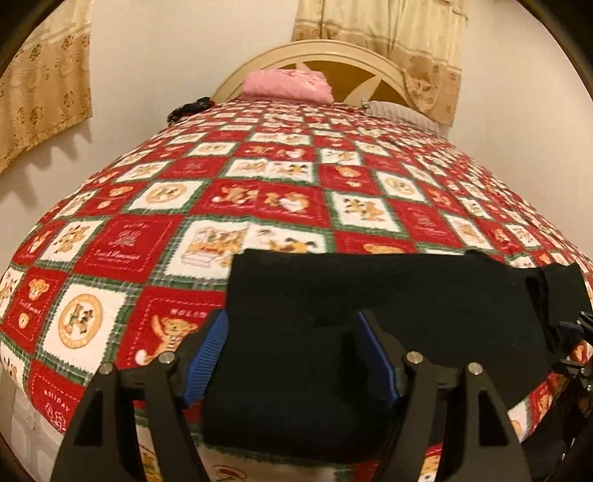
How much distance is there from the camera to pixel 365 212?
10.33 inches

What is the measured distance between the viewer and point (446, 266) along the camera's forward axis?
0.588 feet

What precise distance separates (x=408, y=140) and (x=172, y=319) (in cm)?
93.0

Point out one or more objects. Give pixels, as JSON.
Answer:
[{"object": "cream headboard", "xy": [319, 56]}]

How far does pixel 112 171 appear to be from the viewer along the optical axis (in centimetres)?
32.8

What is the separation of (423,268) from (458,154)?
1145 millimetres

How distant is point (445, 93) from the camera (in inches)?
48.72

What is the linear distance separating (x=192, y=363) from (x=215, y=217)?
179mm

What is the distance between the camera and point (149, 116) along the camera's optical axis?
4.373 ft

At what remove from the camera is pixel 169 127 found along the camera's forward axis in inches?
24.35

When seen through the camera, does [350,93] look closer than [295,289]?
No

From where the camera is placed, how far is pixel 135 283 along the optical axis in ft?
0.50

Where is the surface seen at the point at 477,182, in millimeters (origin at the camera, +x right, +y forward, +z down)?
(568, 486, -211)

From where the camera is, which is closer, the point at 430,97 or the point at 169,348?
the point at 169,348

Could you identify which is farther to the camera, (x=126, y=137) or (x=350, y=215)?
(x=126, y=137)

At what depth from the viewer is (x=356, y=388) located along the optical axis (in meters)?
0.10

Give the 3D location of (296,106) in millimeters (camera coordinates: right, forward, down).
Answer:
(35, 1027, -772)

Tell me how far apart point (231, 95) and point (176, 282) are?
1824mm
